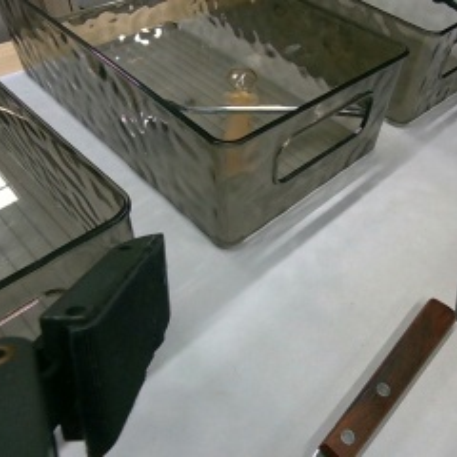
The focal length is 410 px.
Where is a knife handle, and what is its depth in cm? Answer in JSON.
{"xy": [376, 402], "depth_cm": 17.8}
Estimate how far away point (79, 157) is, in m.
0.165
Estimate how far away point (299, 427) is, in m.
0.177
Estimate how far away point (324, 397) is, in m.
0.187
